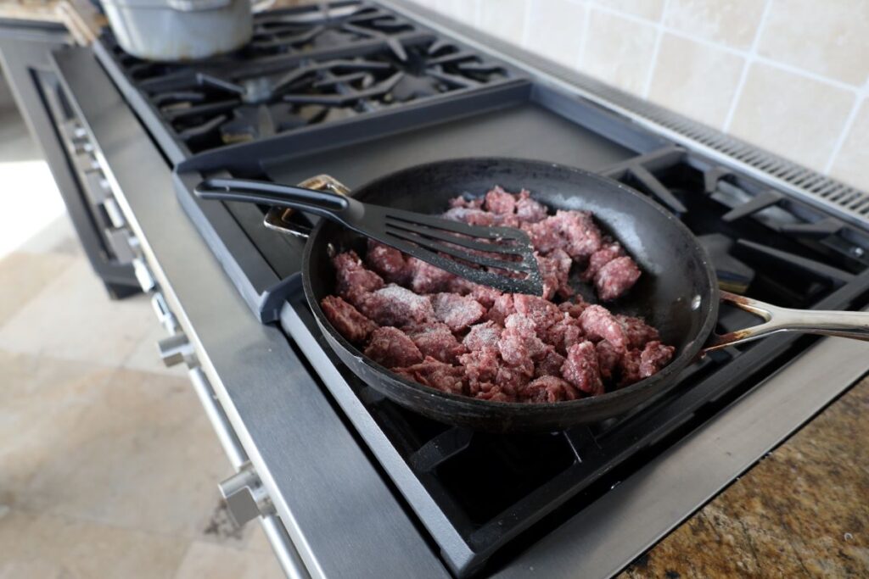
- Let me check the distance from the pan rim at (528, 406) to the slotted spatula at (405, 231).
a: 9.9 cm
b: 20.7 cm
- b
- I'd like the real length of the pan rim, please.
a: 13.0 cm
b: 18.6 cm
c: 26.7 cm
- c
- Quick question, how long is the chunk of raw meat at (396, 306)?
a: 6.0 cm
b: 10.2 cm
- a
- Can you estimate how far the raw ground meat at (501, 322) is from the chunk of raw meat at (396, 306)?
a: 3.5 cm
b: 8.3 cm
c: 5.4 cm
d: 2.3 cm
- b
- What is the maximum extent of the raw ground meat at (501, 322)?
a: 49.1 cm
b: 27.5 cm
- b
